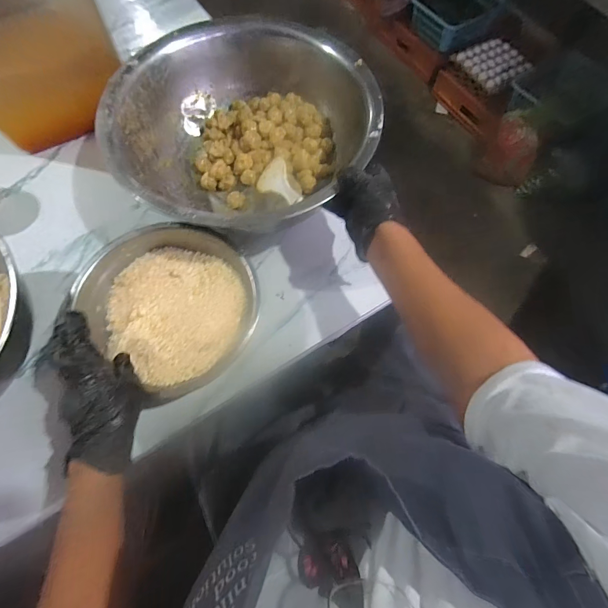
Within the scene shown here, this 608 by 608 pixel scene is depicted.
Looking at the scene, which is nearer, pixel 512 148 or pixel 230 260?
pixel 230 260

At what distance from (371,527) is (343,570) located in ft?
0.086

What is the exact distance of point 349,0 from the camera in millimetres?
1830

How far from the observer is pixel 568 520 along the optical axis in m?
0.168

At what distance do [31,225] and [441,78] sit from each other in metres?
1.743

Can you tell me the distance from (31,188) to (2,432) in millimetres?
413

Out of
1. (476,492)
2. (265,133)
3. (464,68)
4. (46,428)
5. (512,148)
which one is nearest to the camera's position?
(476,492)

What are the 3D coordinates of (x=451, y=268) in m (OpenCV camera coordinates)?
(0.772, -0.187, 1.692)

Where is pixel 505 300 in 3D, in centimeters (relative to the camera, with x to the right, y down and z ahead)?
(90.4, -1.7, 145.4)

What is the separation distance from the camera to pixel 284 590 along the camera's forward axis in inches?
7.18

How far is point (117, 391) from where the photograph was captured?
348mm

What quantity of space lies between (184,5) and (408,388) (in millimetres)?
994

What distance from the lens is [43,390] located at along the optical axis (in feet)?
1.468

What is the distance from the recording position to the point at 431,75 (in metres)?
1.543

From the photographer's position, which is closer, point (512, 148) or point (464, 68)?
point (512, 148)

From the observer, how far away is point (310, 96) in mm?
634

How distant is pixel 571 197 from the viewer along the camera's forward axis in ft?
4.958

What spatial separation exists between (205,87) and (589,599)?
759 mm

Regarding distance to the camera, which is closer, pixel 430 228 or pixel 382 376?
pixel 382 376

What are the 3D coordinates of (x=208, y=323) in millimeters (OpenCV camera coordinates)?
(-133, 27, 448)

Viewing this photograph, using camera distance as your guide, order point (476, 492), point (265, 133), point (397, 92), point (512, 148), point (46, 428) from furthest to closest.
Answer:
point (397, 92) → point (512, 148) → point (265, 133) → point (46, 428) → point (476, 492)

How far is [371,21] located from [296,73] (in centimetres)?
160.4

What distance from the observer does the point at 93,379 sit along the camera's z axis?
34.7 centimetres
